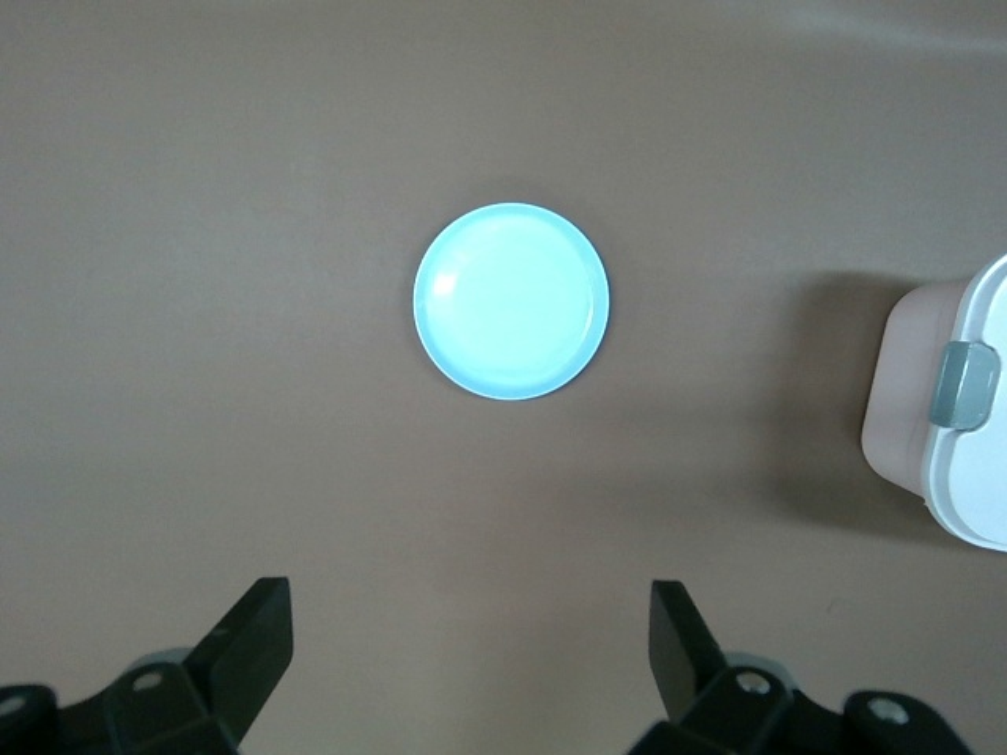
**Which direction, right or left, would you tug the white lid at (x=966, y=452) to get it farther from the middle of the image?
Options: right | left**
right

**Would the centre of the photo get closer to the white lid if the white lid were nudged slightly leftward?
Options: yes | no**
yes

